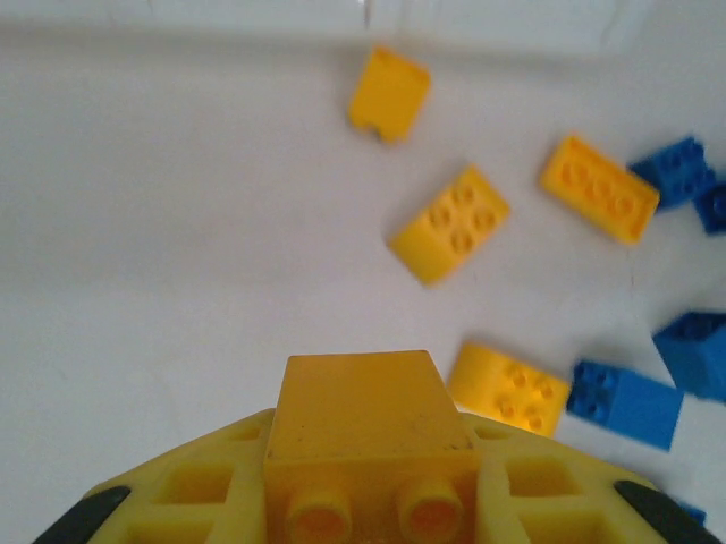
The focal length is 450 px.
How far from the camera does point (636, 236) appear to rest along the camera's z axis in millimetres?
243

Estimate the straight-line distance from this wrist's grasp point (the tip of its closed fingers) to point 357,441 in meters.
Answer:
0.027

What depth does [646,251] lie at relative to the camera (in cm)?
25.8

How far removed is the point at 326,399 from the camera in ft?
0.265

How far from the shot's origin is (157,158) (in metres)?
0.210

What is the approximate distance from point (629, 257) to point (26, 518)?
327 millimetres

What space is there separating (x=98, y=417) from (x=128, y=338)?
37 millimetres

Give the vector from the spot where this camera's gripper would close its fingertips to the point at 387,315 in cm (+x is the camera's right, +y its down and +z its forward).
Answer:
(1.0, -1.2, 13.3)

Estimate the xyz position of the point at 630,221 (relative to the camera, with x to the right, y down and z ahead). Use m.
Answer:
(0.149, -0.028, 0.248)

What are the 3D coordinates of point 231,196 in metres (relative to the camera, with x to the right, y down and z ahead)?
(-0.064, -0.036, 0.215)

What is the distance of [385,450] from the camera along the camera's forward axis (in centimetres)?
6.6

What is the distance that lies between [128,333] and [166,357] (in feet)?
0.065

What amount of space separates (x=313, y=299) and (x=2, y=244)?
14.0cm

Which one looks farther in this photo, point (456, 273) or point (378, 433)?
point (456, 273)

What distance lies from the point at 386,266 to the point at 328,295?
33 millimetres

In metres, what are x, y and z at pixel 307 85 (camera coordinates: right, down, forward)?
(-0.028, -0.094, 0.225)

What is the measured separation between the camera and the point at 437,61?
23.9 cm

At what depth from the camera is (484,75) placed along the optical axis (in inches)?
9.62

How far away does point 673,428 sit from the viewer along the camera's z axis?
8.66 inches

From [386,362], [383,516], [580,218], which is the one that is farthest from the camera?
[580,218]

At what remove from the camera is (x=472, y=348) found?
8.95 inches

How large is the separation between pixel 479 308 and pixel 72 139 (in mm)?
214

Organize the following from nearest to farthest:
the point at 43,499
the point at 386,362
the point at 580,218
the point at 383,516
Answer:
1. the point at 383,516
2. the point at 386,362
3. the point at 43,499
4. the point at 580,218

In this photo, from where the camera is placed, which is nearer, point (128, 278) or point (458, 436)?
point (458, 436)

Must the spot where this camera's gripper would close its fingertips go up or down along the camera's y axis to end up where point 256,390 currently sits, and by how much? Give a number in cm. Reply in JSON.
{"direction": "down", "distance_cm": 2.2}

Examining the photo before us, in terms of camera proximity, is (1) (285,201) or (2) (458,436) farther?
(1) (285,201)

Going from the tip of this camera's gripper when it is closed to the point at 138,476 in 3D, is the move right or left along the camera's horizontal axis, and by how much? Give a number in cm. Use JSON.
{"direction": "left", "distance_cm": 3.5}
